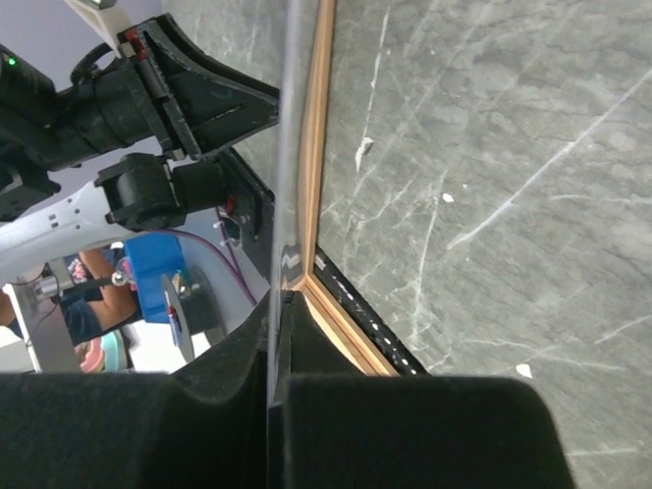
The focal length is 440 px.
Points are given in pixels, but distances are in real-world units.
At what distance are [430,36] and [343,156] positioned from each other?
0.121 metres

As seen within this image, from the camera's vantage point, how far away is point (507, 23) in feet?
0.673

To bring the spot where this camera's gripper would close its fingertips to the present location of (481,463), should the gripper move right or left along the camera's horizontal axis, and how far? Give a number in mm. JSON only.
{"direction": "right", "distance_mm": 25}

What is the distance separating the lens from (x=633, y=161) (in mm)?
179

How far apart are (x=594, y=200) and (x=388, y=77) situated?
14.3 cm

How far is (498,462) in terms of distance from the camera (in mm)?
30

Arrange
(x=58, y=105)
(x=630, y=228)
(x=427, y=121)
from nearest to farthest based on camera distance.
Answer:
(x=630, y=228), (x=427, y=121), (x=58, y=105)

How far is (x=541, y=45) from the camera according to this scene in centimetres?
19.6

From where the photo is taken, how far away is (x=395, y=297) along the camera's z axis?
34.1 cm

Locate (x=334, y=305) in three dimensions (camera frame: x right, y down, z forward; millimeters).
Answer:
(7, 57, 421)

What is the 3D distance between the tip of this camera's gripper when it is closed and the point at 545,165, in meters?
0.142

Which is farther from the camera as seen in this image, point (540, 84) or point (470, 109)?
point (470, 109)

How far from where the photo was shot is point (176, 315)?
0.887 m

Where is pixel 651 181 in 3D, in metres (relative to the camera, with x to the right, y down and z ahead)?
(0.125, -0.024, 0.175)

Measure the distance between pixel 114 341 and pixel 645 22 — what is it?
3.334 meters

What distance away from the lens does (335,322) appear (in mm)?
413

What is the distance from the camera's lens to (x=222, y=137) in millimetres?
348

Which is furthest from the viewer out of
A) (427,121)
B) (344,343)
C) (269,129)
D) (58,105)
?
(269,129)

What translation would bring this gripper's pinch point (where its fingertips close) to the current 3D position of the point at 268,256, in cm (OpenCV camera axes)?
(-5.7, -0.4, 38.8)

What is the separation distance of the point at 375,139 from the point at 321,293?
0.177 metres

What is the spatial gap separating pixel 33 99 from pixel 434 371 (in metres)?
0.343

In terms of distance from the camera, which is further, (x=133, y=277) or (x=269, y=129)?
(x=133, y=277)

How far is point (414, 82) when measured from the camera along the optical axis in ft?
0.864

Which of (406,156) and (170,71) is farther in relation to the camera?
(170,71)

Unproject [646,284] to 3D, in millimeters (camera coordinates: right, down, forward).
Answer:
(131, 17, 188)

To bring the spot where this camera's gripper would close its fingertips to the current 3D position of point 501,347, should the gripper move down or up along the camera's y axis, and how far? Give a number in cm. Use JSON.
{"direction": "down", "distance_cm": 4.3}

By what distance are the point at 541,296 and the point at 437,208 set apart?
79 mm
